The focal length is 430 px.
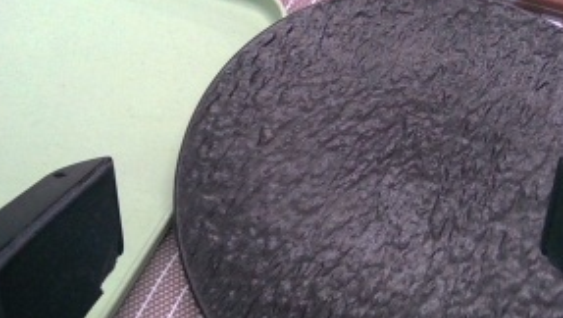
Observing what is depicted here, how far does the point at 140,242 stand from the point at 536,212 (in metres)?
0.173

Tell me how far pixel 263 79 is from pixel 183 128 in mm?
51

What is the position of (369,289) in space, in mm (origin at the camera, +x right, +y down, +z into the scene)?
(35, 51, 168)

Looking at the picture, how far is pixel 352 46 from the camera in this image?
0.706ft

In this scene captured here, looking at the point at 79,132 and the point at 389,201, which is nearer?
the point at 389,201

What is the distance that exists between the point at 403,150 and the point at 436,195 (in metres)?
0.025

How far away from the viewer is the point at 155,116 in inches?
9.06

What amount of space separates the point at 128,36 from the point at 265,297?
180 millimetres

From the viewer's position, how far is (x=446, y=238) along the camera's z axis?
0.574 ft

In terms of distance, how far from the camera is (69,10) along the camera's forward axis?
0.273 m

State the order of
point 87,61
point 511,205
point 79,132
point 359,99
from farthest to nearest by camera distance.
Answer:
1. point 87,61
2. point 79,132
3. point 359,99
4. point 511,205

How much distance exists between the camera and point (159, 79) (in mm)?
241

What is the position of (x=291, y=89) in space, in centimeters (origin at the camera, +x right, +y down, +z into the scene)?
(0.5, -3.4, 20.8)

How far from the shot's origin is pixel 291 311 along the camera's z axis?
6.43 inches

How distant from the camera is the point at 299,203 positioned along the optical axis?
0.185 m

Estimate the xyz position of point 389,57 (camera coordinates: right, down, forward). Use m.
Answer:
(0.054, -0.051, 0.212)

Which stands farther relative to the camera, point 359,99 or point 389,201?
point 359,99

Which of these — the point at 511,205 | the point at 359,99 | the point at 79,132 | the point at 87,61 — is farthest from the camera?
the point at 87,61

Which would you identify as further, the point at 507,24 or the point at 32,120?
the point at 32,120

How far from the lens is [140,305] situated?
0.187 meters

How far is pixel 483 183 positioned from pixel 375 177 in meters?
0.046

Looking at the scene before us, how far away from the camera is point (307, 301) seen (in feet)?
0.542

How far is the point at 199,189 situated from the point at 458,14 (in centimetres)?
15.6
